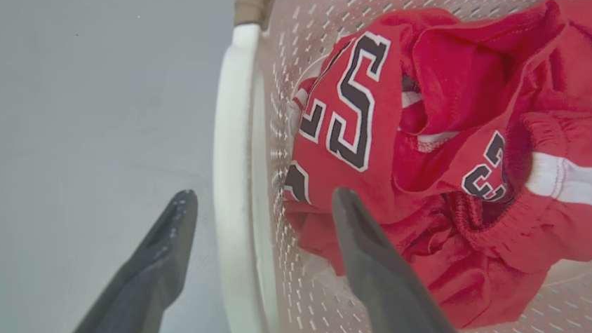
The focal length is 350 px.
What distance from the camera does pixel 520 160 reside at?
204 mm

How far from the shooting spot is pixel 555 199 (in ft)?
0.65

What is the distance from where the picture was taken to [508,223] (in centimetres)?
20.8

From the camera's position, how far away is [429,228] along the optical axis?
231mm

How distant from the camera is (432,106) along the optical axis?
202 millimetres

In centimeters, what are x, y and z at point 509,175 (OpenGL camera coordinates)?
(12.4, -0.5, -20.7)

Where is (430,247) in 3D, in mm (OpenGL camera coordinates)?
(88, -54, -230)

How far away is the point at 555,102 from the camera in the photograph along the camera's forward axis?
0.21 meters

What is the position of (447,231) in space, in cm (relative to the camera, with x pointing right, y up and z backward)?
(9.8, -4.3, -22.8)

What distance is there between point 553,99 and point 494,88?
0.132 feet

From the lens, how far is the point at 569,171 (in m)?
0.19

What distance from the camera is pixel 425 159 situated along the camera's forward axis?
0.693 feet

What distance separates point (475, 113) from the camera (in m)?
0.21
